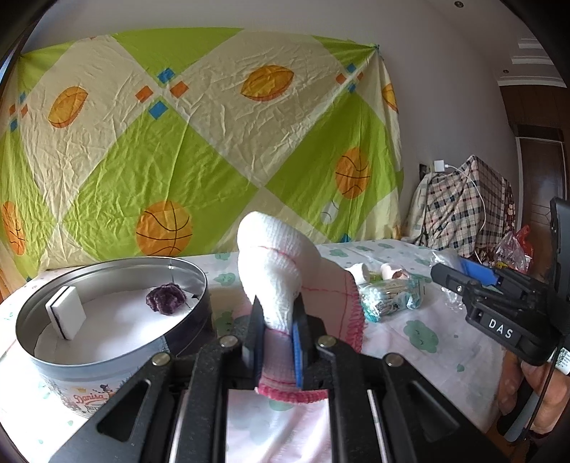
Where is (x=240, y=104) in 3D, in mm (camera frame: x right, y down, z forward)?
(-107, -315, 470)

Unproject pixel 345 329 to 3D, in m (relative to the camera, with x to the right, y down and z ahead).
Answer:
(0.040, 0.063, 0.128)

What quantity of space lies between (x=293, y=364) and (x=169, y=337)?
0.330 ft

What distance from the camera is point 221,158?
48.2 cm

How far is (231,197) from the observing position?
20.36 inches

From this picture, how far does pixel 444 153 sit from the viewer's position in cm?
81.8

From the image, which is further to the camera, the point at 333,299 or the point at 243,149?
the point at 243,149

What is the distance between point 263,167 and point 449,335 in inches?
20.11

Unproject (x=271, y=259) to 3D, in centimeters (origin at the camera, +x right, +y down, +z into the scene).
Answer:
(-0.7, 1.4, 11.1)

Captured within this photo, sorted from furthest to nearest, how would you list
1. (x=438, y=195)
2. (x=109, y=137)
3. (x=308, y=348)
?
(x=438, y=195) > (x=109, y=137) > (x=308, y=348)

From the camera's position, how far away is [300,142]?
0.549 metres

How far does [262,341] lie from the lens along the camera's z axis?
0.084 metres

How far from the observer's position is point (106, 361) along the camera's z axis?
87 mm

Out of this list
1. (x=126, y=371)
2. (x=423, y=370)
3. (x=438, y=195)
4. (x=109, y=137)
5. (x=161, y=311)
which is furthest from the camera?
(x=438, y=195)

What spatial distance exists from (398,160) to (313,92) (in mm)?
366

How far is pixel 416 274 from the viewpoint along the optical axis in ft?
1.320

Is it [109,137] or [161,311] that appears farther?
[109,137]

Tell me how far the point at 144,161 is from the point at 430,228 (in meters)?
0.941

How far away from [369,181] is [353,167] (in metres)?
0.076

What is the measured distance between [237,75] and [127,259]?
19.36 inches

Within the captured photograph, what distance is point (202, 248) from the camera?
1.739ft

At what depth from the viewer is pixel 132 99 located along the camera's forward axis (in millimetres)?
362

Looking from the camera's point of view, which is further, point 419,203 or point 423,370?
point 419,203
